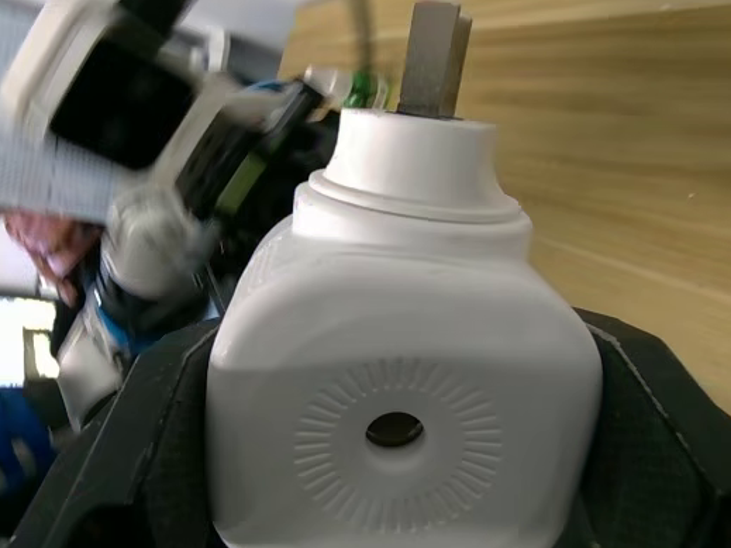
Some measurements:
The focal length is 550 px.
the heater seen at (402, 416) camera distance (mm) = 82
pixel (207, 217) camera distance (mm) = 179
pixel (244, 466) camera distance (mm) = 77
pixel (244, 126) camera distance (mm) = 178
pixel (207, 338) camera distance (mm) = 83
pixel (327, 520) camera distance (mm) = 83
